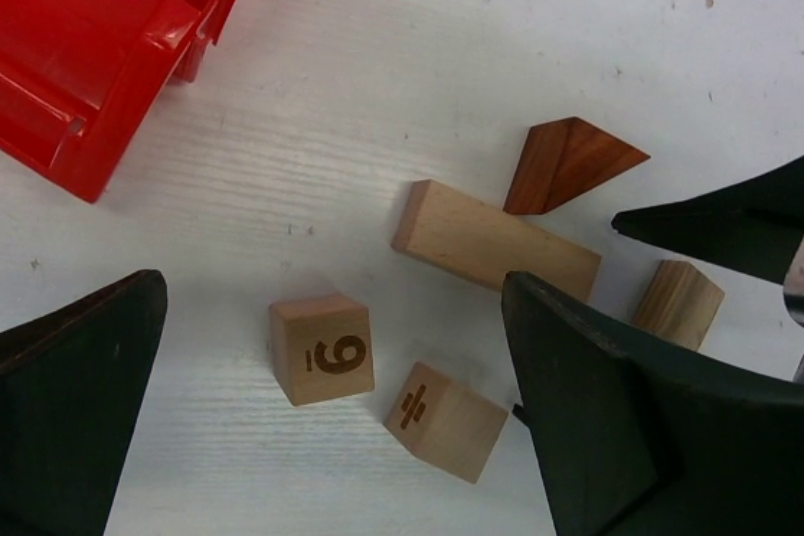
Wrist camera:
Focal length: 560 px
Give me the depth of the reddish-brown wedge. Write "NOT_FOUND" for anything that's not in the picture.
0.220 meters

Find a small block and give the pixel. Write "NOT_FOUND" for anything that's not in the picture.
(676, 304)

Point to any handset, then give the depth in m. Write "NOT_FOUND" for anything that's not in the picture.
NOT_FOUND

Find the pale slab. Give the pixel, then the depth in m. Write "NOT_FOUND" for anything that's not in the picture.
(494, 239), 0.226 meters

Give the pixel coordinates of the division sign. Write "NOT_FOUND" for anything that's not in the picture.
(445, 422)

